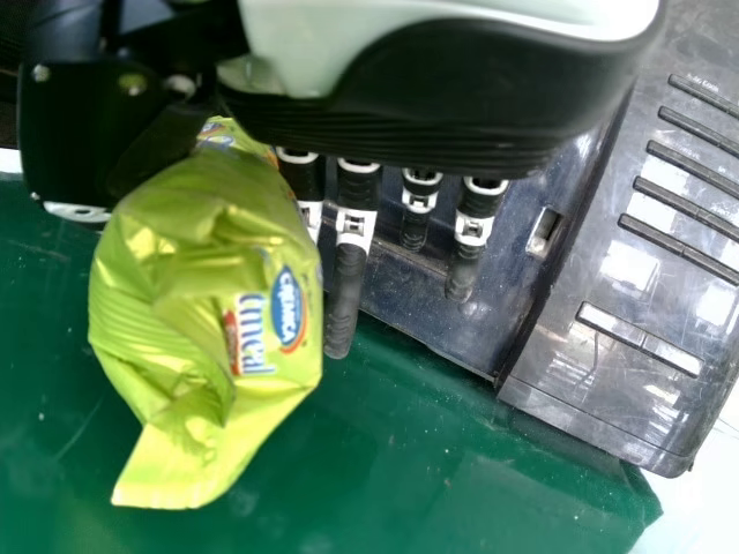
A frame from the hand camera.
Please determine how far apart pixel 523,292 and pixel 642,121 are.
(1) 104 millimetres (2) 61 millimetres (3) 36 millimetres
1

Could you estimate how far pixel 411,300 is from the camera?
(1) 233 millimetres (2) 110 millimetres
1

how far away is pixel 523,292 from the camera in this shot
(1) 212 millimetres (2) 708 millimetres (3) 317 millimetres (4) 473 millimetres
1

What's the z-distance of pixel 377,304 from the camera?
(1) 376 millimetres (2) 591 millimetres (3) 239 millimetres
3

